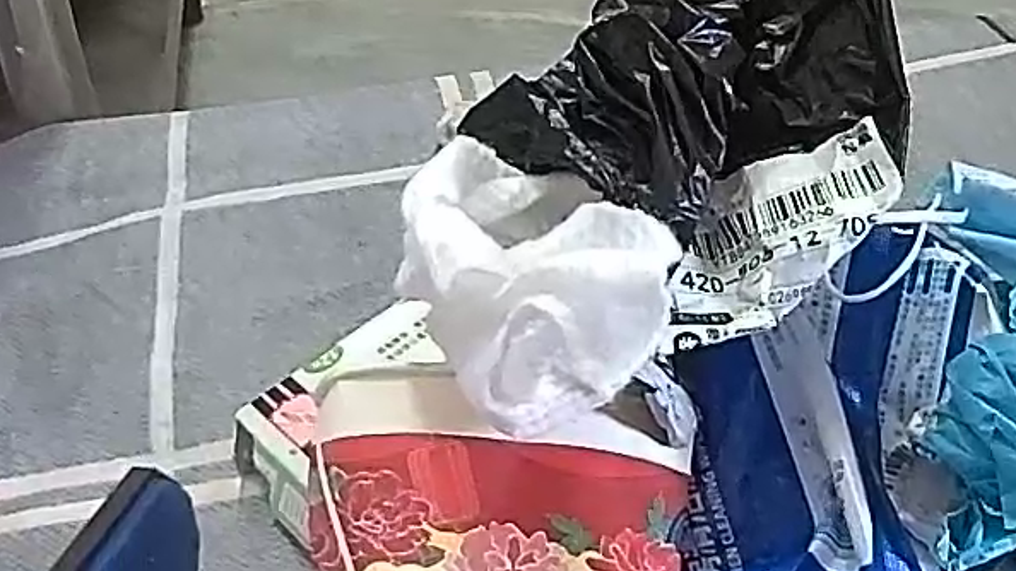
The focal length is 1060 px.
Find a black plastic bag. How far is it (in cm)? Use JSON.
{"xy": [722, 58], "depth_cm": 26.7}
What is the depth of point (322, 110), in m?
0.43
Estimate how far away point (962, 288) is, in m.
0.28
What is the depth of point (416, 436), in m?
0.24
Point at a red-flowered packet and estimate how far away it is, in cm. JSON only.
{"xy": [495, 568], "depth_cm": 23.0}
